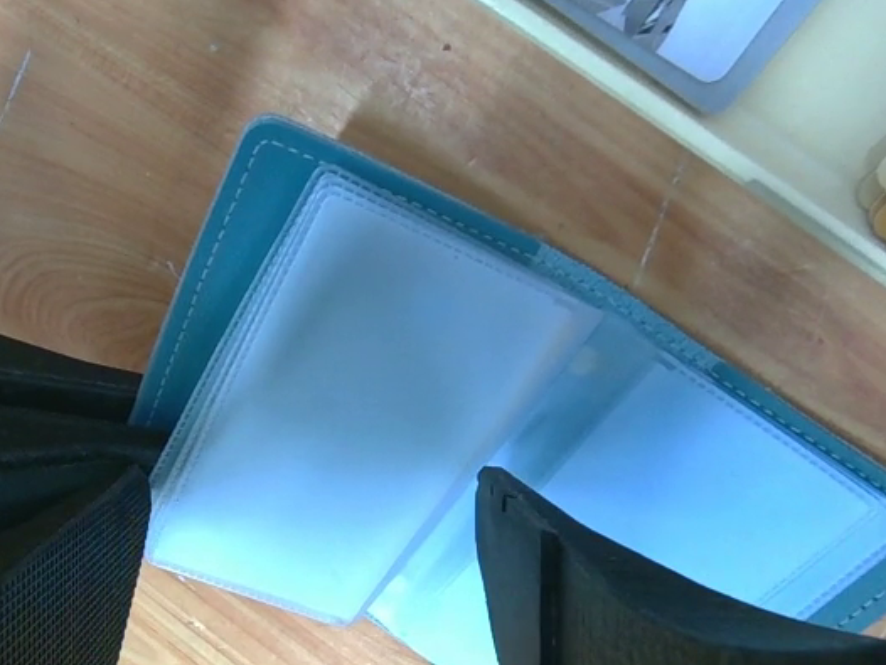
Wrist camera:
To tow the pale card near (694,24) toward the nearer side edge of the picture, do you pull it left?
Answer:
No
If an object sitting exactly at the photo's centre swapped places with the card holder near (226,260), which way would that object move, right or left?
Answer:
Left
Starting from the centre of the picture, which direction leads toward the pale card near (694,24), left or right?
Answer:
Right
